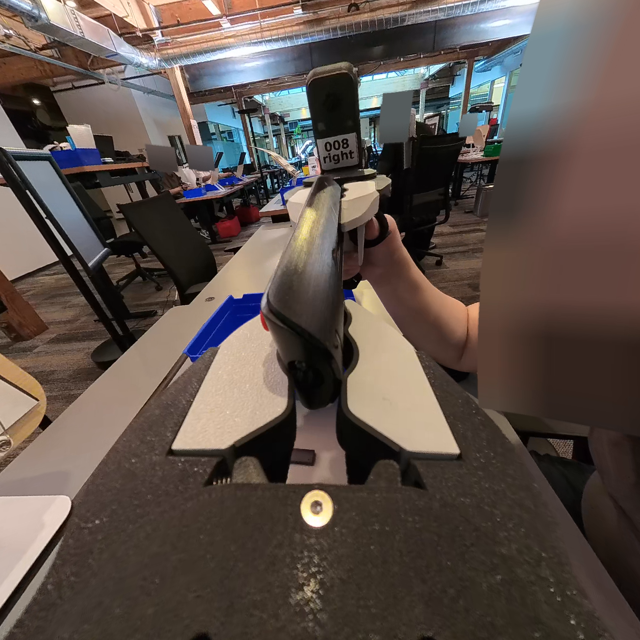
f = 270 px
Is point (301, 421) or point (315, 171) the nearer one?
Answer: The closer one is point (301, 421).
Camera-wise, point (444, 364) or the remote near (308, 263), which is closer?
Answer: The remote near (308, 263), I think.
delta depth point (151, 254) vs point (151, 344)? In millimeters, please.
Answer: Close to 3600 mm.
